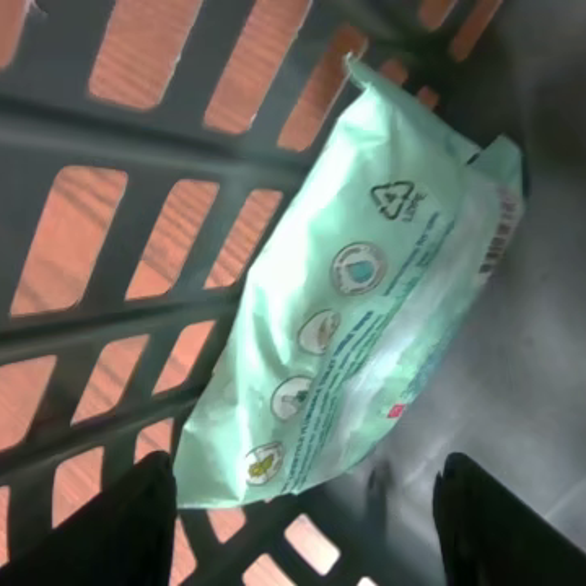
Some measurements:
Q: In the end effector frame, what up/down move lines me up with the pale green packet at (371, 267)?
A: 24 millimeters up
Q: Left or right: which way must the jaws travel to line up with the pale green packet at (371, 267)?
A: right
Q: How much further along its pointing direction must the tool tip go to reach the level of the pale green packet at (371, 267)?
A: 40 millimeters
